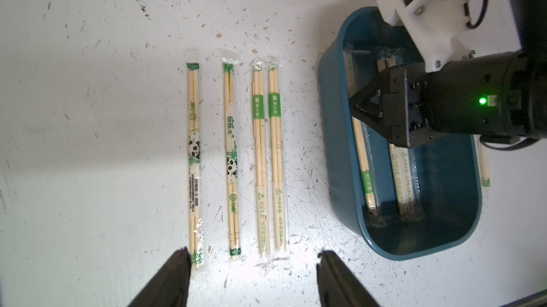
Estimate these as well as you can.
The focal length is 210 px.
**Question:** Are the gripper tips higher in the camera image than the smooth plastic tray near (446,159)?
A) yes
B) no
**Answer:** B

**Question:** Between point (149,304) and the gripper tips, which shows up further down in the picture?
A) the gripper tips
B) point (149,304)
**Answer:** B

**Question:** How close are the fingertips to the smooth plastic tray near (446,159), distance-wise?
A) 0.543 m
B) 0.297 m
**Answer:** B

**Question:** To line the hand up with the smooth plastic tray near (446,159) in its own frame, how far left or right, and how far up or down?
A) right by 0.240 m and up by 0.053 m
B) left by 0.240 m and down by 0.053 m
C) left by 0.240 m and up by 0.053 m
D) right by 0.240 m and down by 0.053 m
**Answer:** D

